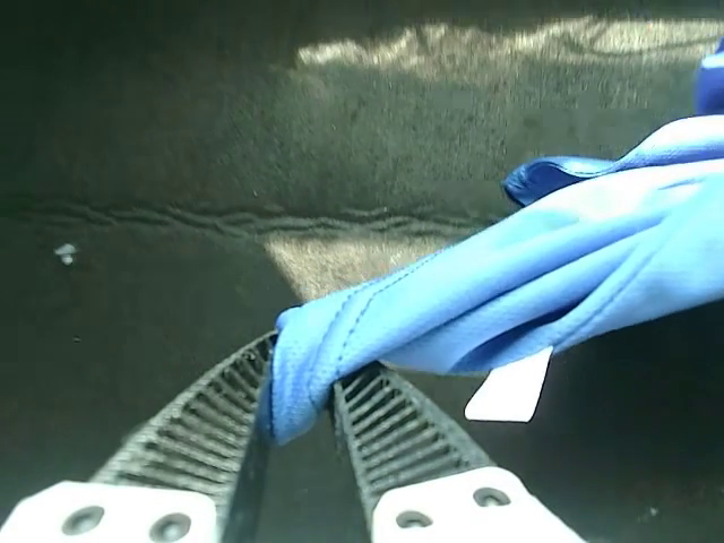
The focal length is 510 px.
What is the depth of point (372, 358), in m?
0.12
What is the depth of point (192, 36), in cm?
29.6
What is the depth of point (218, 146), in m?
0.29
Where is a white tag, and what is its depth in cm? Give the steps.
Pixel: (511, 388)
Edge pixels: (486, 377), (539, 393)
Size in the image = sqrt((539 - 486)**2 + (393 - 377)**2) = 55 px
Actual size ~ 2.7 cm
Distance from the camera = focal length * actual size / size in the image = 510 * 2.7 / 55 = 25.0 cm
